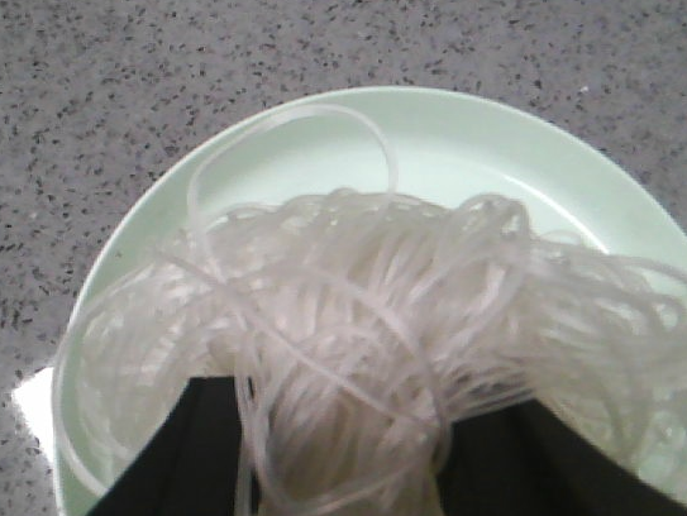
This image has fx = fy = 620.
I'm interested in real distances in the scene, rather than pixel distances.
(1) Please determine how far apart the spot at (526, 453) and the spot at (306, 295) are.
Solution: It comes to 4.7 cm.
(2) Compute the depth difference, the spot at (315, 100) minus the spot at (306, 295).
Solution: Roughly 7.5 cm farther from the camera.
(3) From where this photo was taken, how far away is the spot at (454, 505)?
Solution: 9.7 cm or so.
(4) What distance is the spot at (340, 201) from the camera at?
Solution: Around 13.8 cm.
